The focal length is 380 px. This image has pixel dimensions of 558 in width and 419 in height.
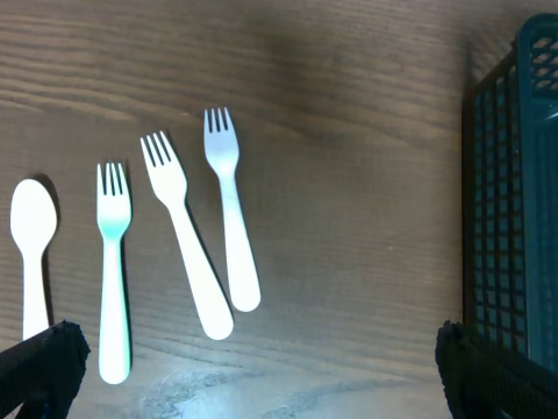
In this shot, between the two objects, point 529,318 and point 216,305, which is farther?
point 216,305

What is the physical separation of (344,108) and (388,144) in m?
0.046

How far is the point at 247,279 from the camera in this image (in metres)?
0.285

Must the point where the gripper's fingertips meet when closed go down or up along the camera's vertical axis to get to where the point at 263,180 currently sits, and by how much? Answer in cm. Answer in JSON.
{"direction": "up", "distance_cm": 5.6}

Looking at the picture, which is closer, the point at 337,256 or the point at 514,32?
the point at 337,256

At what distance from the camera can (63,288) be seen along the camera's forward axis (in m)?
0.273

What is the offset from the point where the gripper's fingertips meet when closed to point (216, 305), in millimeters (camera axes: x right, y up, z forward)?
(-41, -38, 185)

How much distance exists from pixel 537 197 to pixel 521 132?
0.109 metres

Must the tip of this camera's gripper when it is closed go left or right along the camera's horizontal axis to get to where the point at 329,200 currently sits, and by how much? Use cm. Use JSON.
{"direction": "right", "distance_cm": 4.6}

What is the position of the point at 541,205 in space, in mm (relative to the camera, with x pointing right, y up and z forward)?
(209, 3, 311)

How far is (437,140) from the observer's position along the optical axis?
0.314 m

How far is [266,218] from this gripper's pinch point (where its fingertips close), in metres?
0.201

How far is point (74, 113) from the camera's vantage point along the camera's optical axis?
0.290 metres

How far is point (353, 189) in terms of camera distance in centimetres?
30.3

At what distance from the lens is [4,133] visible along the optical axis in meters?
0.283

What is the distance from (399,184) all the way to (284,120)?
0.105m

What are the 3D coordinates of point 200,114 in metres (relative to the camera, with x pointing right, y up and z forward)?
(-0.063, 0.076, 0.299)

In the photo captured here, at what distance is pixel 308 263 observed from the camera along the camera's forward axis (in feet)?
0.961

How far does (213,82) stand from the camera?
11.95 inches

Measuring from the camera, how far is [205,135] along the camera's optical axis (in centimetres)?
29.3

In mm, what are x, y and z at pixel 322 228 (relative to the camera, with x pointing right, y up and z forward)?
(33, -15, 297)

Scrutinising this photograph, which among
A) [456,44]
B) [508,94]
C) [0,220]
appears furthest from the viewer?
[456,44]

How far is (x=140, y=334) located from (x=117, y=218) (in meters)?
0.089

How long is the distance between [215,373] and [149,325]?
2.39 inches

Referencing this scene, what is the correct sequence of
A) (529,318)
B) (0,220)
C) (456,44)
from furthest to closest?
(456,44)
(0,220)
(529,318)
